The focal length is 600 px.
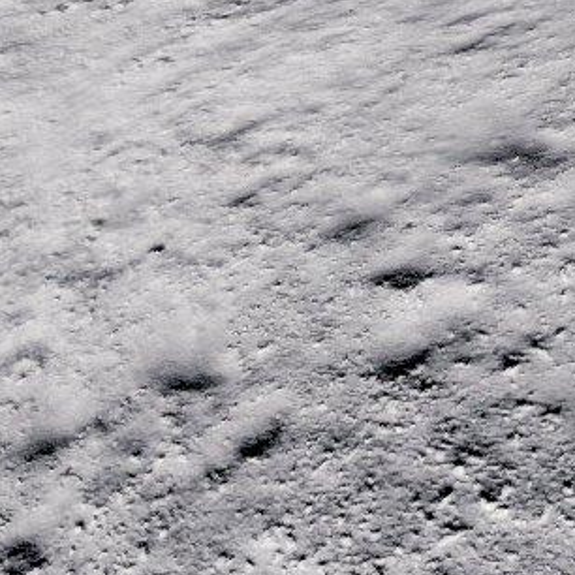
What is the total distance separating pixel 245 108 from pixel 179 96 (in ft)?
8.17

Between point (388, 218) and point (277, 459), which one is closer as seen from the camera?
point (277, 459)

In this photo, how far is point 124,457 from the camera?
6.05m

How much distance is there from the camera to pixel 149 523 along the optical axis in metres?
5.35

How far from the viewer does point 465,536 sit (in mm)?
4068

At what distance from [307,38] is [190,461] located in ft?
30.1

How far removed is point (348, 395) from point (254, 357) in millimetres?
1218

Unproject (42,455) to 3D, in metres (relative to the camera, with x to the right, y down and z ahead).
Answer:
(-2.54, 1.66, 6.66)

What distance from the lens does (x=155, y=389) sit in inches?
257

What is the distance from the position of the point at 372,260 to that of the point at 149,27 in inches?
555

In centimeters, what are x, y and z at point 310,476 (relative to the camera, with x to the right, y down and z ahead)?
(17, 136, 489)

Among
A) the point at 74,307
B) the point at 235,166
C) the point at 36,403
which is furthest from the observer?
the point at 235,166

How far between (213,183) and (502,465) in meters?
6.30

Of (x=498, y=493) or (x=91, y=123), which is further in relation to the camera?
(x=91, y=123)

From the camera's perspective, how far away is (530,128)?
6693 millimetres

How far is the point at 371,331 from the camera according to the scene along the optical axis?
5.67 m

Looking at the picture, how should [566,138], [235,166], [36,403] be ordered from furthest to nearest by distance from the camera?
[235,166], [36,403], [566,138]

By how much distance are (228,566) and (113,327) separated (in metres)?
3.79

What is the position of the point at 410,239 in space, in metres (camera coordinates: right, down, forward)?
(1.28, -0.54, 6.30)

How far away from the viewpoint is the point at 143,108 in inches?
507

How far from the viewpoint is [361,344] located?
562cm

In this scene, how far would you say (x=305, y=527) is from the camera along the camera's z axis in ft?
15.2
